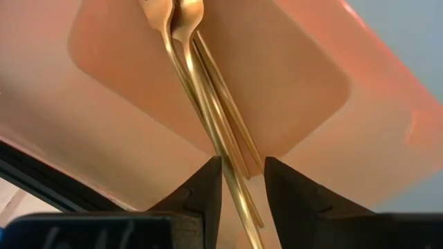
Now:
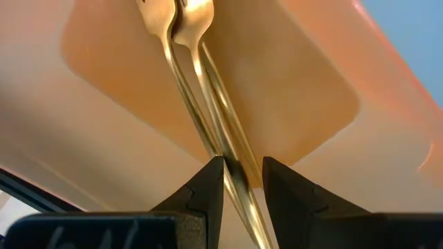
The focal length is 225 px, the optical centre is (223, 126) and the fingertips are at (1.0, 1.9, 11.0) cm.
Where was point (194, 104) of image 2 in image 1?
[195, 96]
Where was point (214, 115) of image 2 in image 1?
[211, 107]
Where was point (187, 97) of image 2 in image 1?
[188, 90]
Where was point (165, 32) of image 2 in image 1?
[165, 26]
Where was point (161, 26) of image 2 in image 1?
[161, 21]
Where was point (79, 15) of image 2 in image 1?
[86, 15]
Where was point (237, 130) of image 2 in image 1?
[237, 119]
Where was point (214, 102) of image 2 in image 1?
[211, 94]
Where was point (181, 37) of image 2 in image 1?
[180, 32]
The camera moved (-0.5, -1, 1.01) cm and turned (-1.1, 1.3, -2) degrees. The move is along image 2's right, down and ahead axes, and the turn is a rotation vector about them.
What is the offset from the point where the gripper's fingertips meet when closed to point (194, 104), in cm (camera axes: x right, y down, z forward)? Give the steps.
Match in image 1: (195, 96)
Lens distortion: small
Without the rotation = (195, 96) rotated by (1.1, -1.3, 2) degrees = (191, 90)
Shift in y = 90 - 104 = -14 px
Pixels from centre = 90 - 126 = -36 px
Depth = (focal length * move down - pixels from centre * move ahead) / shift = (225 * (-1) - (-36) * 1.01) / (-14) = (-225 - (-36.36)) / (-14) = -188.64 / (-14) = 13.5 cm
Right of the camera = (x - centre x) * depth / focal length = (194 - 223) * 13.5 / 225 = -1.7 cm
Down from the camera = (y - centre y) * depth / focal length = (104 - 126) * 13.5 / 225 = -1.3 cm
Offset = (right, down, depth) - fingertips = (-1.7, -1.3, 13.5) - (1.0, 1.9, 11.0) = (-2.7, -3.2, 2.5) cm
Between the fingers? no
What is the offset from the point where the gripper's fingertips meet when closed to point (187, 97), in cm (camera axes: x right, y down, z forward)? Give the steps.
Match in image 1: (188, 90)
Lens distortion: small
Without the rotation = (188, 90) rotated by (1.1, -1.3, 2) degrees = (184, 84)
Shift in y = 84 - 97 = -13 px
Pixels from centre = 84 - 126 = -42 px
Depth = (focal length * move down - pixels from centre * move ahead) / shift = (225 * (-1) - (-42) * 1.01) / (-13) = (-225 - (-42.42)) / (-13) = -182.58 / (-13) = 14.0 cm
Right of the camera = (x - centre x) * depth / focal length = (187 - 223) * 14.0 / 225 = -2.2 cm
Down from the camera = (y - centre y) * depth / focal length = (97 - 126) * 14.0 / 225 = -1.8 cm
Offset = (right, down, depth) - fingertips = (-2.2, -1.8, 14.0) - (1.0, 1.9, 11.0) = (-3.2, -3.7, 3.0) cm
Between the fingers? no
